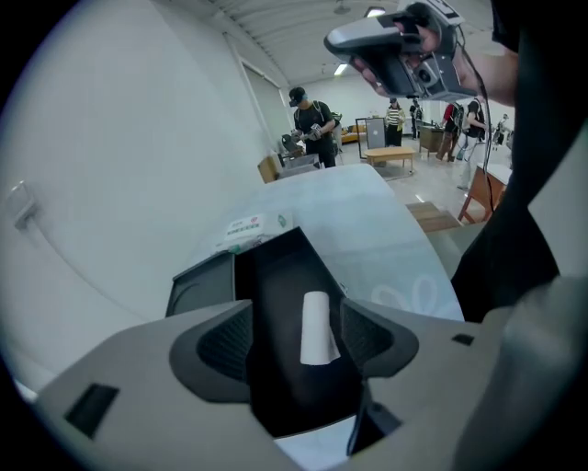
- What is the depth value of the spot at pixel (265, 109)? Measure in inches. Number only.
= 77.8
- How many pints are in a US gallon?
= There are 8 pints in a US gallon.
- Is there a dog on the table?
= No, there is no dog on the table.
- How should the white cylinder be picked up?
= Grip its sides gently.
- Checking: how far is the spot at pixel (178, 250) from my camera right now? Measure in inches. Number only.
= 18.5
- Which is the more distant of the spot at pixel (175, 222) and the point at (277, 277)?
= spot at pixel (175, 222)
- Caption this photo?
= A gripper reaches over an open black box on a white table while people work in the background.
- I need to know which of the point at (197, 286) and the packet at (249, 229) is farther from the camera.
= packet
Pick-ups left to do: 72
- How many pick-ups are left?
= There are 72 pick-ups left.
